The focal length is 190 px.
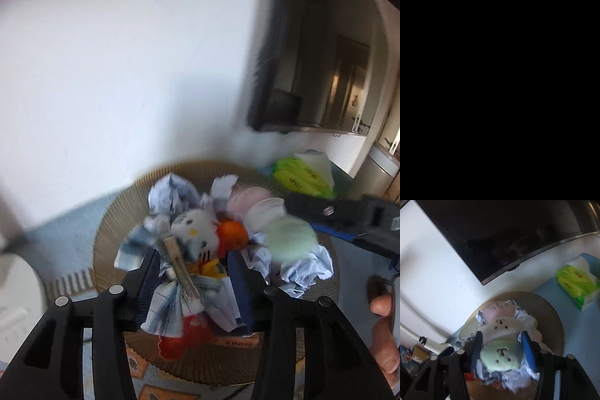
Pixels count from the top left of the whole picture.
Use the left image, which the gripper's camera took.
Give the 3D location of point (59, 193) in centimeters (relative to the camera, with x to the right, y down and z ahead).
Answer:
(-18.3, -1.1, 19.8)

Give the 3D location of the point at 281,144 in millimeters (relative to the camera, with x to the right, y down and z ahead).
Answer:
(189, -130, 400)

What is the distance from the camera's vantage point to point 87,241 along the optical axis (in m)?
0.22

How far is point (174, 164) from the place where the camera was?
0.25 meters

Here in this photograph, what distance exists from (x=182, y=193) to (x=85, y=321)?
0.17 meters

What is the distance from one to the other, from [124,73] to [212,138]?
0.553 ft

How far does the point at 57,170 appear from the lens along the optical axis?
0.18m

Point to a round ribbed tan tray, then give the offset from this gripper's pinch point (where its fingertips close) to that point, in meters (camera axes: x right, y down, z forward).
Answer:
[107,228], offset (-0.085, -0.012, 0.040)

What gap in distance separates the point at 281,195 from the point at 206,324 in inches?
7.74

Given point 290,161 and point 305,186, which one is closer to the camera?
point 305,186

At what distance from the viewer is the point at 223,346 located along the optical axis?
122 millimetres

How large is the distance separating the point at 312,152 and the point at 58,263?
19.52 inches

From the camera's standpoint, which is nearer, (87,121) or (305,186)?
(87,121)

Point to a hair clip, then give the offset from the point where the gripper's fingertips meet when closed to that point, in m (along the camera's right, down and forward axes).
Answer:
(177, 261), offset (-0.011, 0.006, 0.004)

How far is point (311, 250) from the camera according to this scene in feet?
0.46

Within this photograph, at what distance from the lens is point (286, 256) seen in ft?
0.46

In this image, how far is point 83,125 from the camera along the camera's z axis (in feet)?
0.56

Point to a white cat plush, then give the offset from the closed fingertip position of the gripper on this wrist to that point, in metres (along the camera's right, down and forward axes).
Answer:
[194, 228], offset (0.001, -0.014, 0.034)

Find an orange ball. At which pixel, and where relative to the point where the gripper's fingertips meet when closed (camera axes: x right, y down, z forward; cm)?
(232,235), offset (3.6, -0.7, 3.9)

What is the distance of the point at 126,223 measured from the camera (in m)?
0.19
